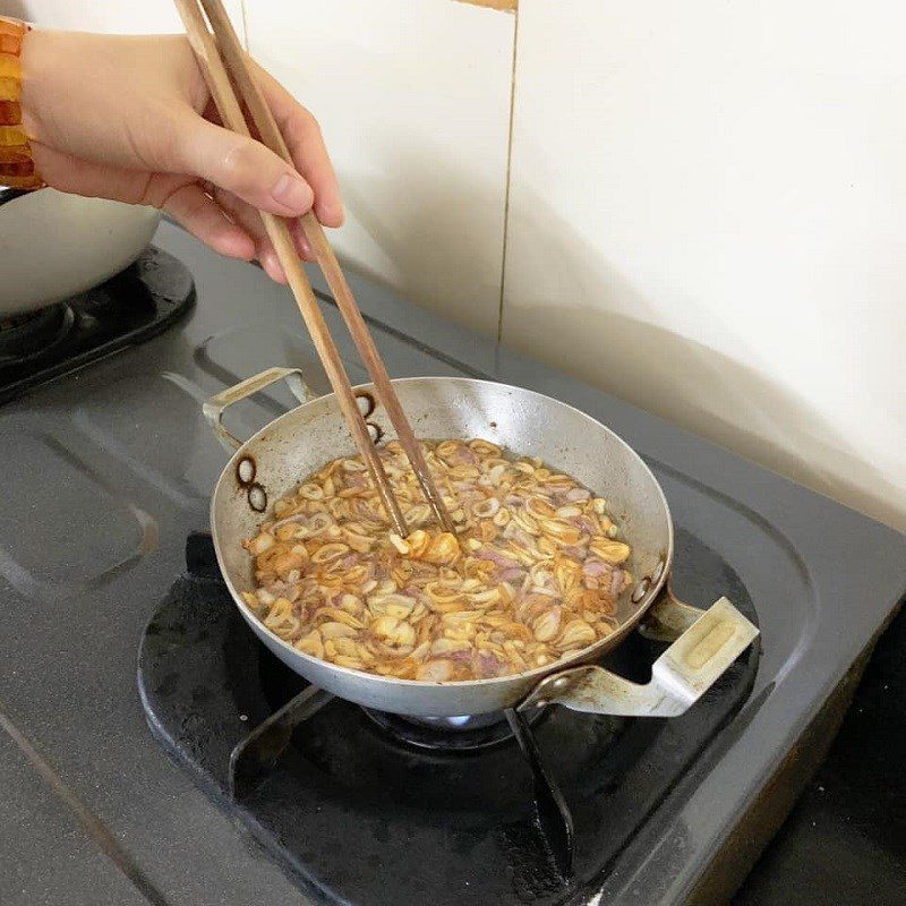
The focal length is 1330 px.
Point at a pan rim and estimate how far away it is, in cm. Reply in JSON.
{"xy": [451, 684], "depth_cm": 56.5}
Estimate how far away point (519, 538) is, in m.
0.719
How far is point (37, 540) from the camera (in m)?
0.722
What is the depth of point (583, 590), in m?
0.682
